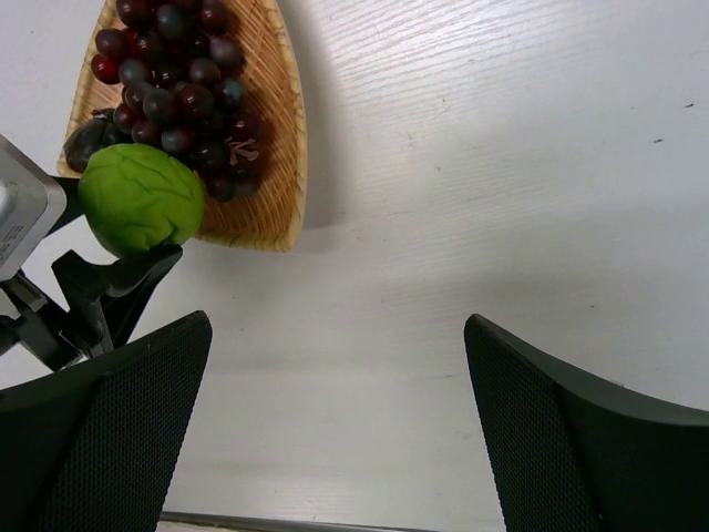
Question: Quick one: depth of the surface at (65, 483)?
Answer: 8cm

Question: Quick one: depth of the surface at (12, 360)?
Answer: 52cm

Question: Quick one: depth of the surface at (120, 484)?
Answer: 9cm

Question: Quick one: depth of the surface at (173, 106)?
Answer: 25cm

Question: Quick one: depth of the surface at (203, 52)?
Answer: 29cm

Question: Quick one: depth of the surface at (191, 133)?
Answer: 26cm

